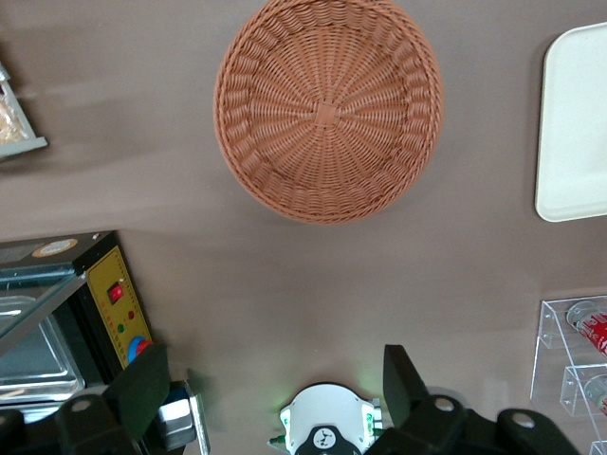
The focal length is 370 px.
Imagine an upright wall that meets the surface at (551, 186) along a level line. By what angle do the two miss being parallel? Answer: 90 deg
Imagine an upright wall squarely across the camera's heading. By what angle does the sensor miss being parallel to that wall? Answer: 68 deg
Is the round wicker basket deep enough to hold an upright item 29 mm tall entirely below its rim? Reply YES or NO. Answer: YES
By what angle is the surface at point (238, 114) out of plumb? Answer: 32 deg
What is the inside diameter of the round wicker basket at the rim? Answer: 275 mm
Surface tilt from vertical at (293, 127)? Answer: 88 deg
